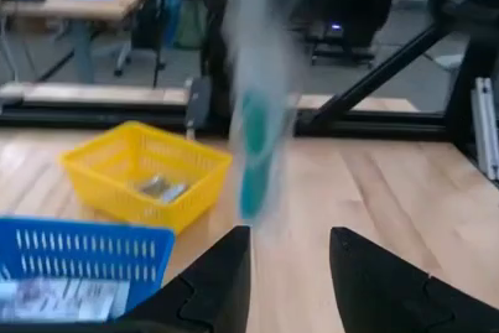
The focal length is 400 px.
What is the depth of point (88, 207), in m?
0.436
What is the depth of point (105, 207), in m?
0.419
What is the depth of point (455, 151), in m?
0.616
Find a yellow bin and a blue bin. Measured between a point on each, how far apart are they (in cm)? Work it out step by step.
Yellow bin: pixel (135, 154), depth ≈ 49.5 cm
Blue bin: pixel (22, 248), depth ≈ 33.3 cm
Difference in the image plane ≈ 10.0 cm
Depth difference = 49.5 - 33.3 = 16.2 cm
Straight-line distance = √(difference in the image plane² + depth difference²) = √(10.0² + 16.2²) = 19.0 cm
